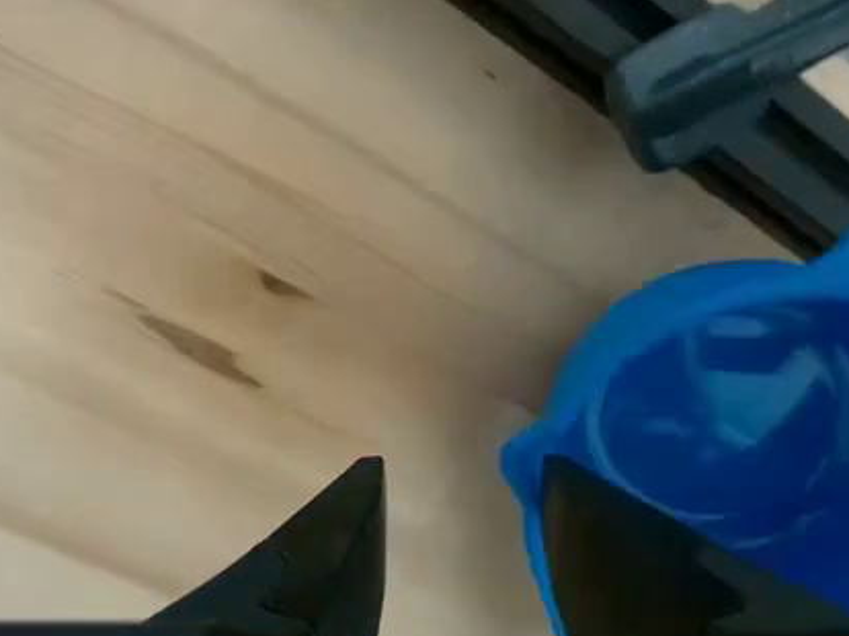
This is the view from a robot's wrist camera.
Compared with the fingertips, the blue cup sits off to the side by 7cm to the right.
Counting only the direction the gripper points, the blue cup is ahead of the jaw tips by 3cm.
